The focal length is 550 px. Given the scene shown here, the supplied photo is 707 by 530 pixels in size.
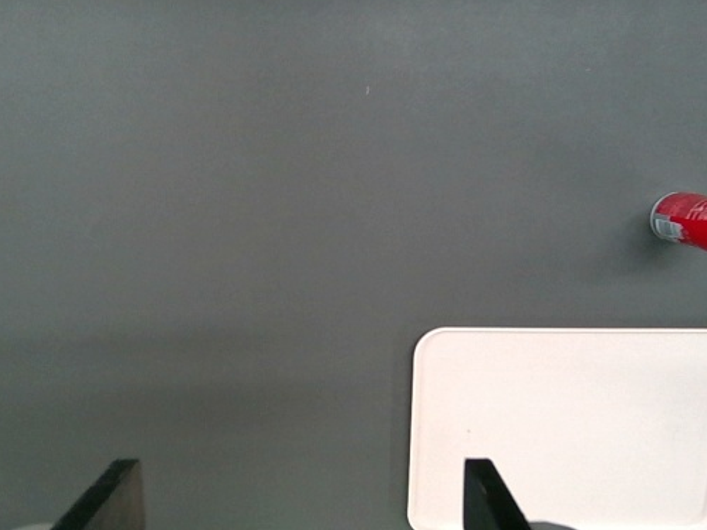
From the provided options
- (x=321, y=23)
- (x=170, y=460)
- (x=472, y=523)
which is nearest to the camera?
(x=472, y=523)

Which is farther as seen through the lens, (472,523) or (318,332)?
(318,332)

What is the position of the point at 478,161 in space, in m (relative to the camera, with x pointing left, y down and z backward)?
(-0.126, -0.104, -0.558)

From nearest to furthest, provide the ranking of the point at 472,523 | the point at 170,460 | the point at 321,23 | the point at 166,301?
the point at 472,523 → the point at 321,23 → the point at 166,301 → the point at 170,460

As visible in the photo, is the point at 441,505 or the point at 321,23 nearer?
the point at 321,23

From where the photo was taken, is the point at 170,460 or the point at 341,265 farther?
the point at 170,460

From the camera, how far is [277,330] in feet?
1.91

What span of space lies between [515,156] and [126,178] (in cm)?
39.4

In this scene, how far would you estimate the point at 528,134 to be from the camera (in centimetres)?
55.4

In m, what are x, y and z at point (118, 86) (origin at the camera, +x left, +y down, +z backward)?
(0.231, -0.175, -0.528)

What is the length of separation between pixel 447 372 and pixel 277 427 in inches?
7.85

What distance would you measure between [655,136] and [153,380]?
1.918 ft

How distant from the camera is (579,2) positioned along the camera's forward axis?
53.2cm

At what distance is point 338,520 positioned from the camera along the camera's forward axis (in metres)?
0.63

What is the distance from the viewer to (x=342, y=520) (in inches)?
24.91

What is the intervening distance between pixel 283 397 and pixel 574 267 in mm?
344

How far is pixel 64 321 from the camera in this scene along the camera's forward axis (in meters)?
0.57

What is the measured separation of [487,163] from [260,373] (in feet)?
1.07

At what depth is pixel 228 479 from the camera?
0.62 m

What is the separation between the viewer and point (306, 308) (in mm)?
580

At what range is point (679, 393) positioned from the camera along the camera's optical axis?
617 mm

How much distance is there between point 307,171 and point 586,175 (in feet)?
0.93

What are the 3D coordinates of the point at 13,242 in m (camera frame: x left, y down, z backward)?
(0.356, -0.024, -0.553)
